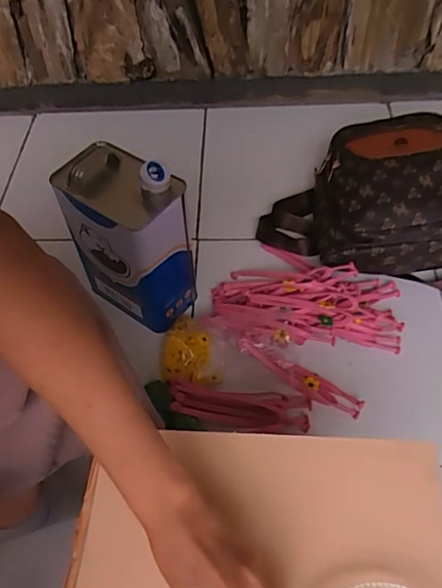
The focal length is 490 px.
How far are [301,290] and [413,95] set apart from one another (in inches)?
22.85

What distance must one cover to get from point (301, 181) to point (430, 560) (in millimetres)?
862

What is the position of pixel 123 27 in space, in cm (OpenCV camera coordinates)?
(-19.0, -51.5, 94.8)

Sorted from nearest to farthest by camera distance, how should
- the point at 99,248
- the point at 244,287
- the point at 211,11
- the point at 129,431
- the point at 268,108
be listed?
the point at 129,431 → the point at 99,248 → the point at 244,287 → the point at 211,11 → the point at 268,108

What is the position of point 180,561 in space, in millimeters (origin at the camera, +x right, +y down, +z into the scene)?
(-27, 174, 311)

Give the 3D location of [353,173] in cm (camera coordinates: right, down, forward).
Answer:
(19.8, -18.1, 75.6)

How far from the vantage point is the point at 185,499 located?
0.33m

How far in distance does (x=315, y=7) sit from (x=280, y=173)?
1.035 ft

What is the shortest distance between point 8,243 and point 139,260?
0.35 m

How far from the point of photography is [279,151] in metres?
1.09

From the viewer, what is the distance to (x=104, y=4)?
915mm

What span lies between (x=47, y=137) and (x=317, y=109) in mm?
606

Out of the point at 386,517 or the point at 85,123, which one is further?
the point at 85,123

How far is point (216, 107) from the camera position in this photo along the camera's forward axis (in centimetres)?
105.9

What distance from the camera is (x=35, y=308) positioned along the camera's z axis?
0.27 m

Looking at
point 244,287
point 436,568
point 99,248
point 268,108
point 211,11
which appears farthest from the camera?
point 268,108

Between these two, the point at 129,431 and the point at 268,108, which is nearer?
the point at 129,431

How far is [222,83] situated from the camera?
40.31 inches

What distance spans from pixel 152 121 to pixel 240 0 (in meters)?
0.29

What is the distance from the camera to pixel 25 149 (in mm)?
1117

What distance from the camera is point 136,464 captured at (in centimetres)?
31.2

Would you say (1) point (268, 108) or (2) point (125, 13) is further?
(1) point (268, 108)

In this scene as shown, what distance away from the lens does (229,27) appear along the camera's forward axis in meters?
0.95
